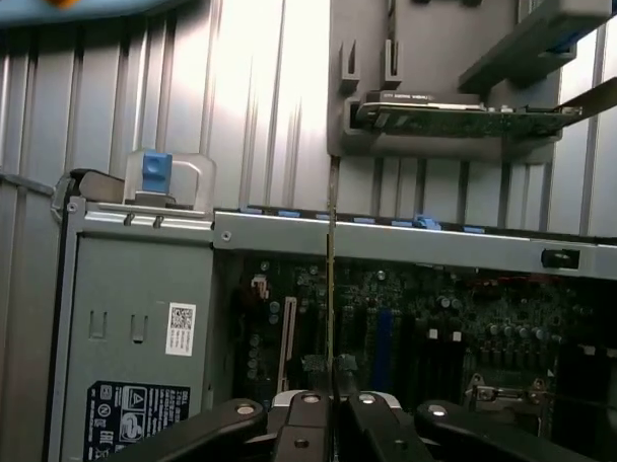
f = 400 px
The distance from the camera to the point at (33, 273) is 35 centimetres.
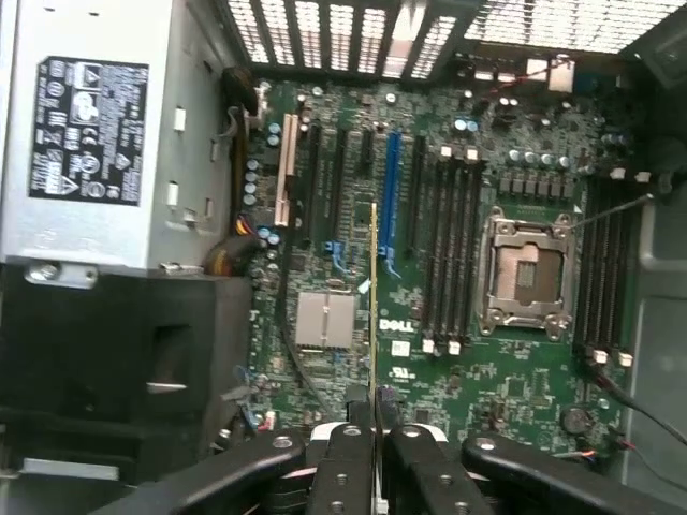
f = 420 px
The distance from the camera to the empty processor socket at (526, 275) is 34 centimetres.
